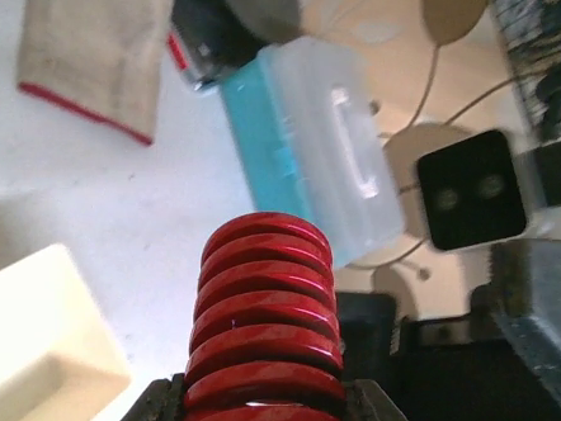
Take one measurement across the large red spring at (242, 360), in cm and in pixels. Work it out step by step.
Real size ≈ 2.8 cm
Opposite edges: (190, 355), (340, 372)
Size in the image = √((340 − 190)² + (372 − 355)²) = 151 px
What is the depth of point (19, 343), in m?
0.346
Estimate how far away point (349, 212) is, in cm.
55.1
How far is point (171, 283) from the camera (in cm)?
47.6
